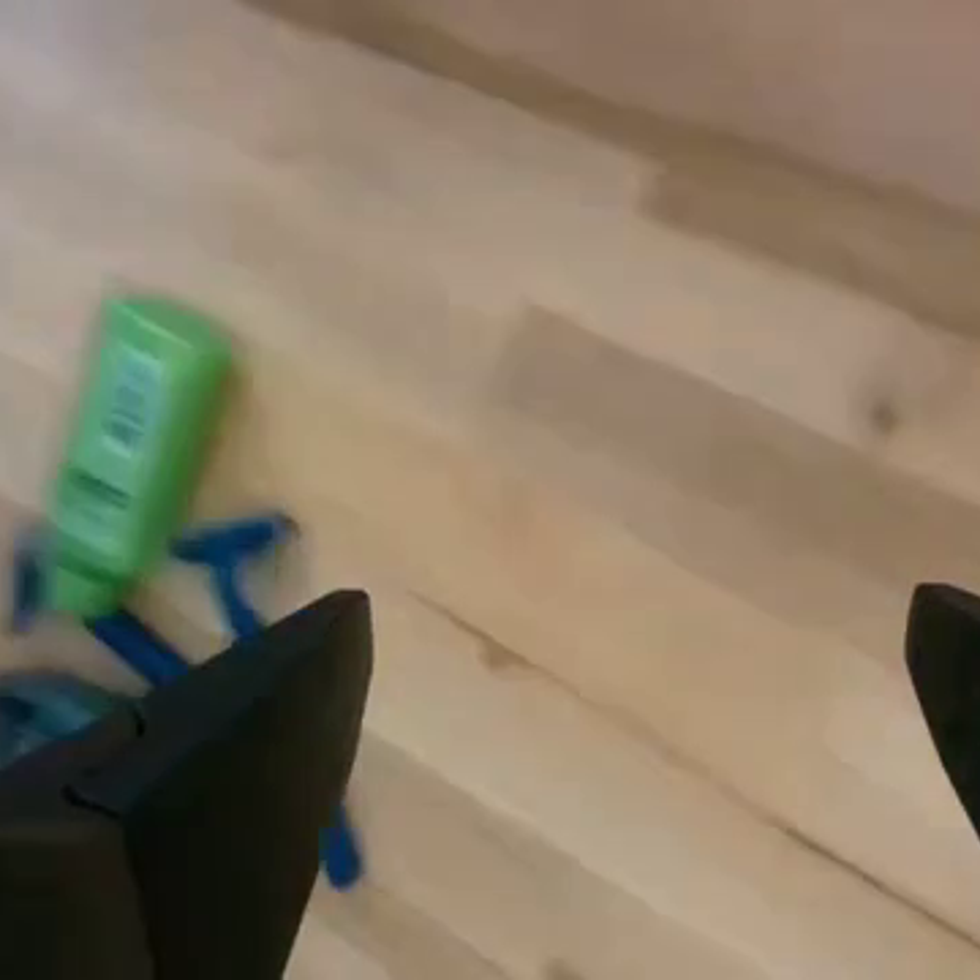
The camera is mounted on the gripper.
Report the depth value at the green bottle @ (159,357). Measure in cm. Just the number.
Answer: 24
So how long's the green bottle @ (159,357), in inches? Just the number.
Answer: 4
